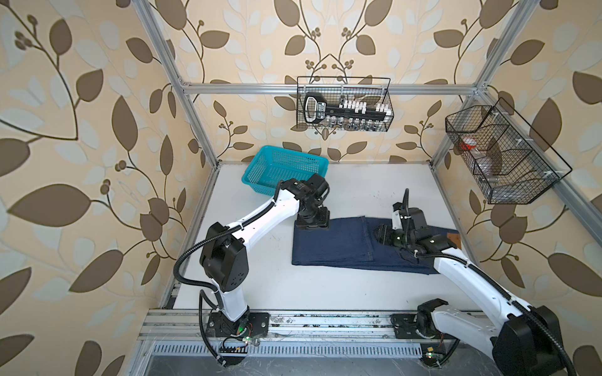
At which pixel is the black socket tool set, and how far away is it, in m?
(344, 114), 0.860 m
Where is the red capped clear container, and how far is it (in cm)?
(469, 143), 82.5 cm
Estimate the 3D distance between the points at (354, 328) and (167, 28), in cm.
119.4
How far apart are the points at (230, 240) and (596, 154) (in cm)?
88.4
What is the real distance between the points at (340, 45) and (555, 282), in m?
0.98
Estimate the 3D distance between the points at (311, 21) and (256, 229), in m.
0.71
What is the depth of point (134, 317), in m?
0.72
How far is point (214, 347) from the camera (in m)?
0.72
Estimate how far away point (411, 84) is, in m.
0.93
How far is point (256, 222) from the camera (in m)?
0.50
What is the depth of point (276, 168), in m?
1.21
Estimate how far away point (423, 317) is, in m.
0.66
